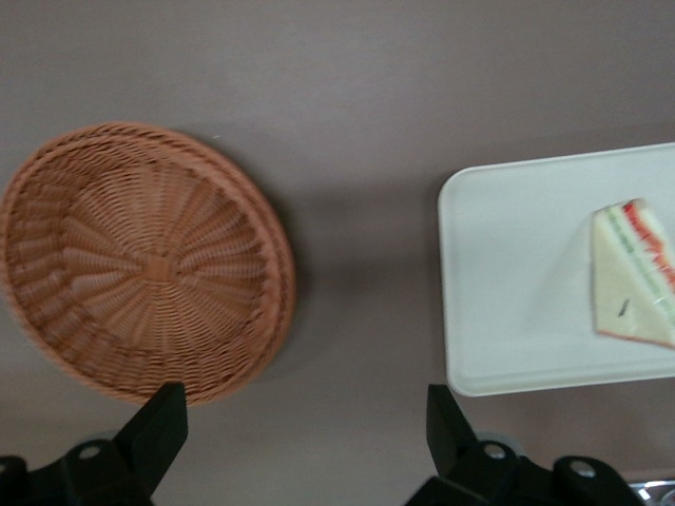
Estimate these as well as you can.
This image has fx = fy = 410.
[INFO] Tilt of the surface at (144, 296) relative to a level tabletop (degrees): 1
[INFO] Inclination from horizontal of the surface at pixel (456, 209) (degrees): 4
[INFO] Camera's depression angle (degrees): 73
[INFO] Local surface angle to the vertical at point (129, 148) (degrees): 28
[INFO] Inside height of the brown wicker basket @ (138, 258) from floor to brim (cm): 4.4
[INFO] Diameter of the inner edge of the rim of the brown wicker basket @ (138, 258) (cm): 27.2
